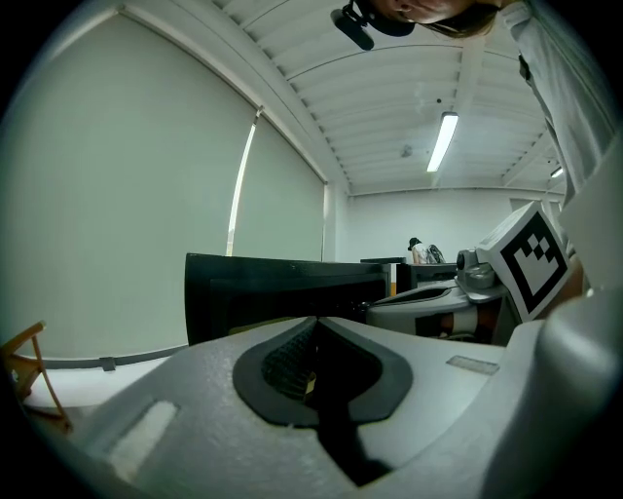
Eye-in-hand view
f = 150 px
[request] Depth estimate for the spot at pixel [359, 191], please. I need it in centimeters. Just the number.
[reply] 323
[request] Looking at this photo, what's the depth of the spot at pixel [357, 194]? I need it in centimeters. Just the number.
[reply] 323
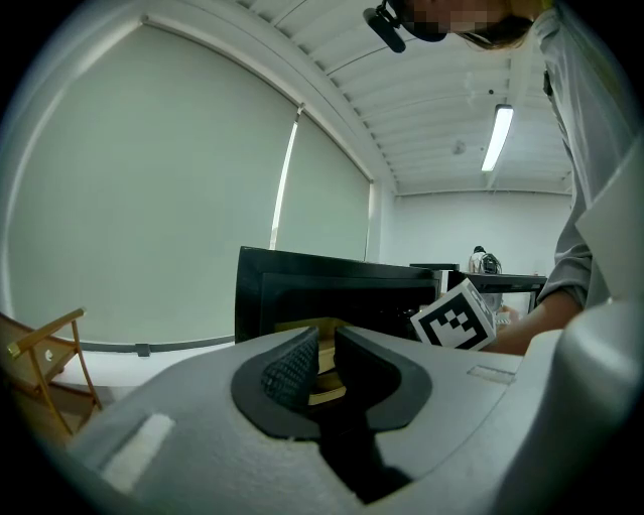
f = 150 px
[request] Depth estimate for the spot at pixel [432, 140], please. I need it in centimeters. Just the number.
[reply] 154
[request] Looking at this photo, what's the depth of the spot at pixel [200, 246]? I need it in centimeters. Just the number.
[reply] 74
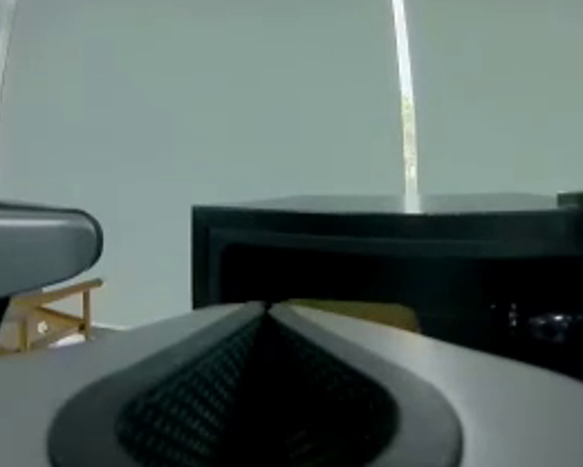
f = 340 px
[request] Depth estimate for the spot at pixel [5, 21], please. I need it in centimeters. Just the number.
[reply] 102
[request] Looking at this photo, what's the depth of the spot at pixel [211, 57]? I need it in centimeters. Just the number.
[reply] 112
